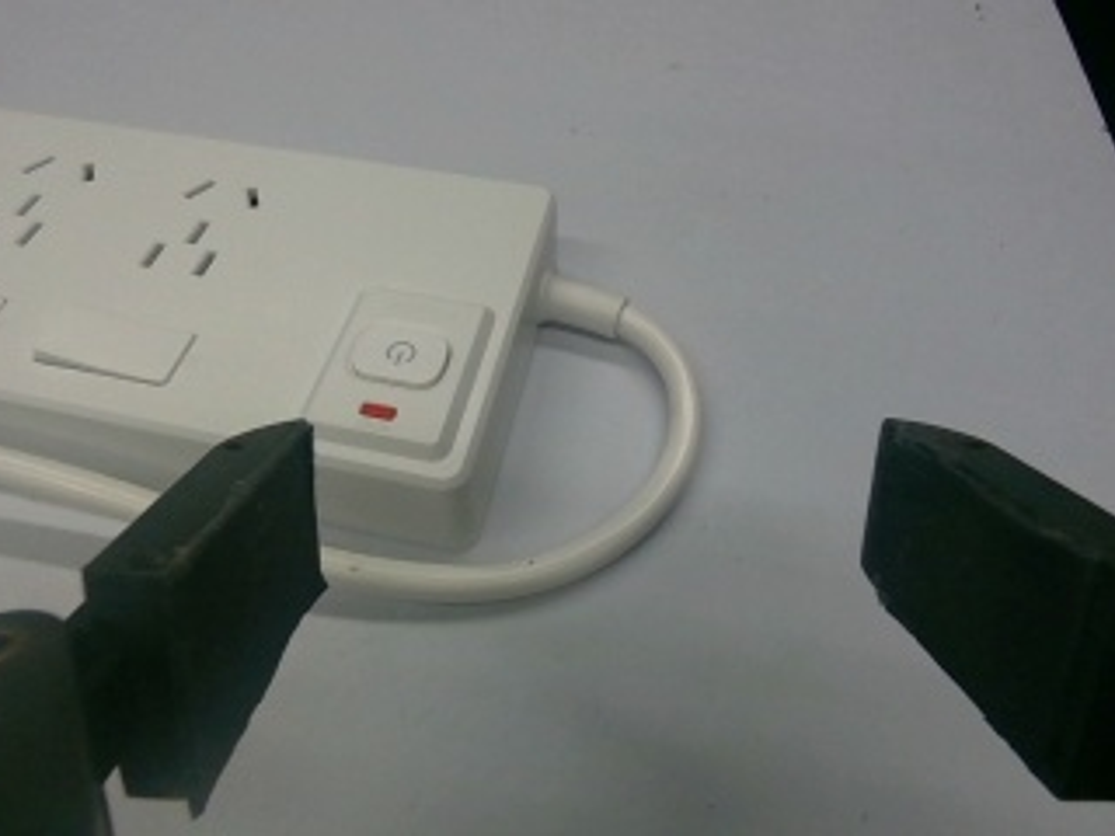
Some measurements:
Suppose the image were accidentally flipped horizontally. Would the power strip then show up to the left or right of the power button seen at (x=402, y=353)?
right
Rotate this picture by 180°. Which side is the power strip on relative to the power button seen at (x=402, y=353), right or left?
right
